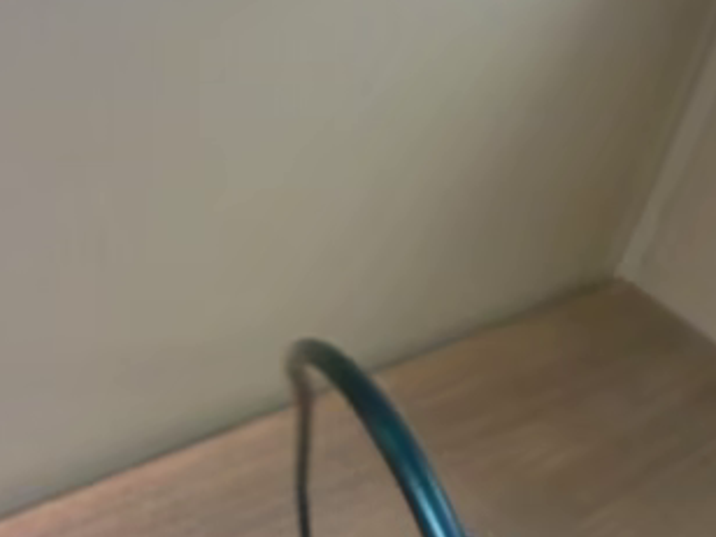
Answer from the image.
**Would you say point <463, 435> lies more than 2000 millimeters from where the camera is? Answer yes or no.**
no

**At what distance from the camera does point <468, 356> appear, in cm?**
81 centimeters

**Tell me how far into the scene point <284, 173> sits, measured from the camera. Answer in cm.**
58 centimeters

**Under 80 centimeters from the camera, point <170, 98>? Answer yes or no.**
yes

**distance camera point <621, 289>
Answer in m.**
0.98 meters

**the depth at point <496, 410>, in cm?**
75 centimeters

